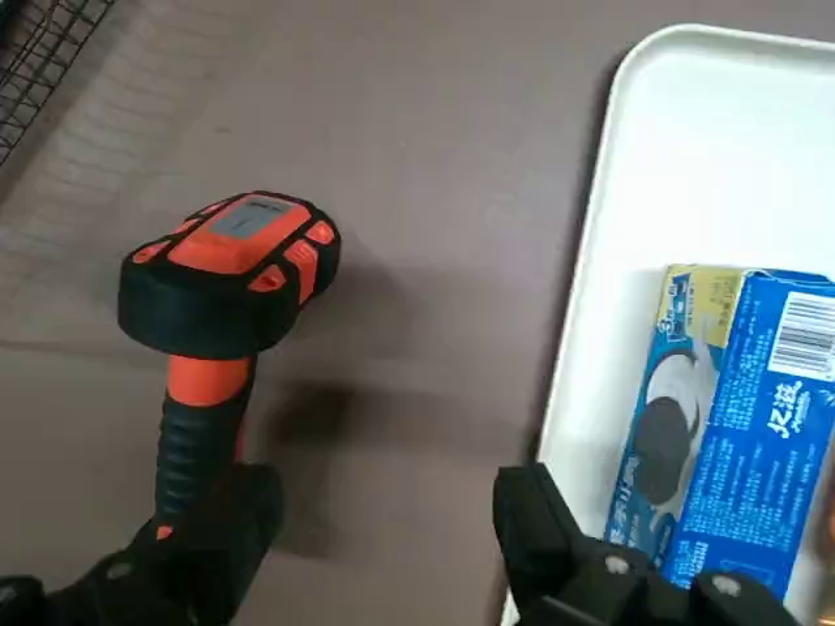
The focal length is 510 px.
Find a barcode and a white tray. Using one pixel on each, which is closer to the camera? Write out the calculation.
Barcode: pixel (804, 346), depth ≈ 20.5 cm
White tray: pixel (714, 172), depth ≈ 25.2 cm
Compare the depths: 20.5 < 25.2
Answer: barcode
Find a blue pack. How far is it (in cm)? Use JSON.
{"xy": [728, 433], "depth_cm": 21.2}
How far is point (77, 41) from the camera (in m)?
0.26
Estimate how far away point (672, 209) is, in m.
0.26
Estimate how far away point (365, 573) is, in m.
0.29
